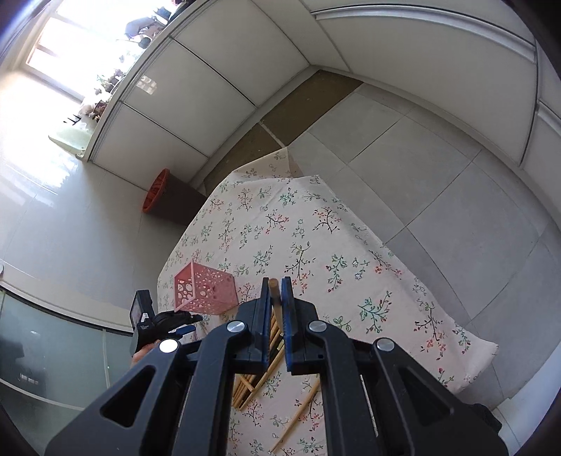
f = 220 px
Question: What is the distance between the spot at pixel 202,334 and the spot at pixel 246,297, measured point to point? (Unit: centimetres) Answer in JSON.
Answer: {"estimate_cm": 15.4}

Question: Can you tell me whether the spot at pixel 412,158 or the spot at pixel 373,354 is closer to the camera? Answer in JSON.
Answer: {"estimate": "spot at pixel 373,354"}

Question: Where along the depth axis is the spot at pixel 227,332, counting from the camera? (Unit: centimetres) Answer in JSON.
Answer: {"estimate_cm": 7.1}

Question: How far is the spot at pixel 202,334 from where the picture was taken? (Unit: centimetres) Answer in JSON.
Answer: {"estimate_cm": 41.8}

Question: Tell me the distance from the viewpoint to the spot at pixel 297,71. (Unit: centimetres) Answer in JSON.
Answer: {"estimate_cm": 94.6}

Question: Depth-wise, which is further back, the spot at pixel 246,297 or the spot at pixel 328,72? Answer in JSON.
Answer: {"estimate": "spot at pixel 328,72"}

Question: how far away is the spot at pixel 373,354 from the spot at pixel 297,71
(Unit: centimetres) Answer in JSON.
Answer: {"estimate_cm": 128.1}

